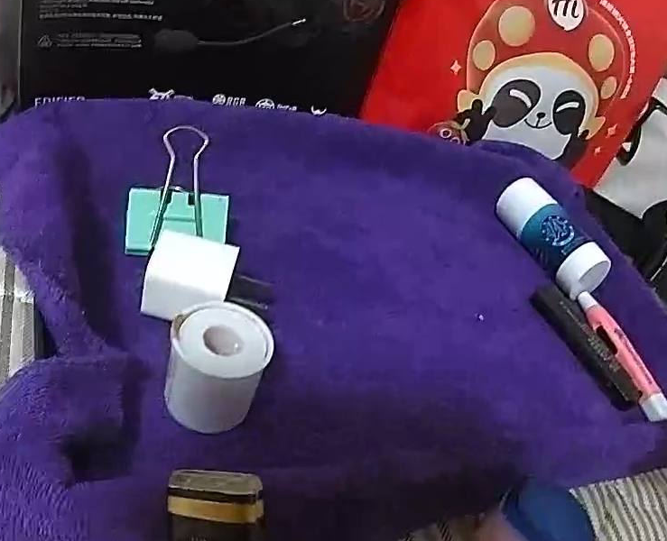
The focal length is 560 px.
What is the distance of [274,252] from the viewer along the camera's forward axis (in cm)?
24.5

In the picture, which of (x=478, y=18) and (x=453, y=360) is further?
(x=478, y=18)

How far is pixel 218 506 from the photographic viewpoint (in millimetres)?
95

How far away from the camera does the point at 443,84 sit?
1.113 feet

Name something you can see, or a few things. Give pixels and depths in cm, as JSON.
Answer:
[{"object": "white cube charger", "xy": [189, 276], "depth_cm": 18.0}, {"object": "fluffy purple towel", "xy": [383, 348], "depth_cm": 22.3}, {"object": "grey tape roll", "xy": [217, 366], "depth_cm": 14.9}, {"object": "mint-green binder clip", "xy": [177, 217], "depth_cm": 22.0}]

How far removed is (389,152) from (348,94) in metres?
0.06

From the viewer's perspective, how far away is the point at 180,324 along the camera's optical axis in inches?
6.11

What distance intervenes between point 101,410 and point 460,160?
0.893 feet

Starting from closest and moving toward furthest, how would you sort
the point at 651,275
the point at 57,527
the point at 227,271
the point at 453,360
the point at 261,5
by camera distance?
the point at 57,527
the point at 227,271
the point at 453,360
the point at 261,5
the point at 651,275

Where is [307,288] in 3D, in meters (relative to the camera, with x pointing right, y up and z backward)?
(-0.011, -0.008, -0.233)

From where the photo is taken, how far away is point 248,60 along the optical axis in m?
0.31

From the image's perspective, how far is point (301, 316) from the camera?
220 millimetres

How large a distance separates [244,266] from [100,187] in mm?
75

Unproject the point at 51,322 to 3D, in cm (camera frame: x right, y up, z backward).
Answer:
(-7.8, -1.2, -14.0)

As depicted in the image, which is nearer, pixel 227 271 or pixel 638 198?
pixel 227 271

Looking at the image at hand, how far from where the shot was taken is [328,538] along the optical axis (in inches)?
5.40

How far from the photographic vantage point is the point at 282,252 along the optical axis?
24.6cm
